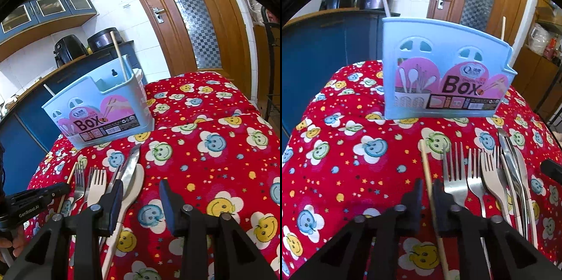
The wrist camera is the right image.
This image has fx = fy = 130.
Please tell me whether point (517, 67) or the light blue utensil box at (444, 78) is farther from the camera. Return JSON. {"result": "point (517, 67)"}
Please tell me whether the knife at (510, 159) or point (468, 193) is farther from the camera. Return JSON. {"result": "knife at (510, 159)"}
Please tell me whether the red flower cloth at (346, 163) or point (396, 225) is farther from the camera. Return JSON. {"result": "red flower cloth at (346, 163)"}
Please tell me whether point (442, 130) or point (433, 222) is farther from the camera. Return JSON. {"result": "point (442, 130)"}
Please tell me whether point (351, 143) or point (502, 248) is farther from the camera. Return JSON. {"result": "point (351, 143)"}
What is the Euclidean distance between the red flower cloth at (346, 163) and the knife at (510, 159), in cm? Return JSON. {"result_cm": 20.4}
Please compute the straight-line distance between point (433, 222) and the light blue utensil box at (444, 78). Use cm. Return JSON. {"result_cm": 14.9}
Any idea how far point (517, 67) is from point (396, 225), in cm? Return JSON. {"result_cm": 138.8}
